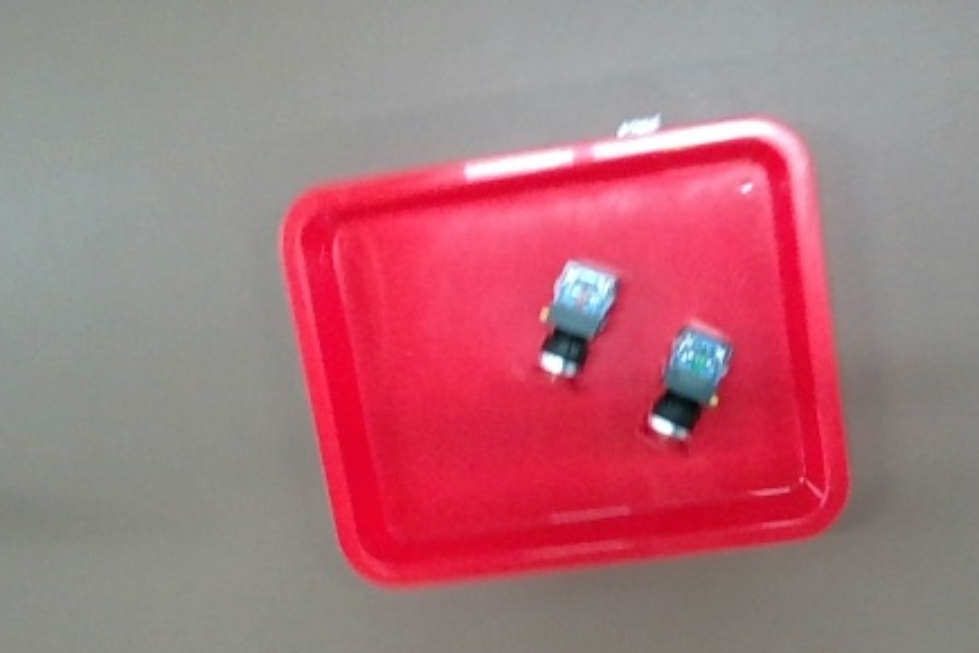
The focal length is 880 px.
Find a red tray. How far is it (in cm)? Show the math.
Location: (469, 464)
Edge pixels: (311, 397), (829, 319)
Apparent size = √((829 − 311)² + (397 − 319)²) = 524 px
Real size ≈ 33.1 cm
Depth = focal length × real size ÷ apparent size = 880 × 33.1 ÷ 524 = 55.6 cm
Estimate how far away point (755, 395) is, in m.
0.569
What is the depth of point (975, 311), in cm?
55.2
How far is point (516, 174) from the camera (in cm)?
53.4
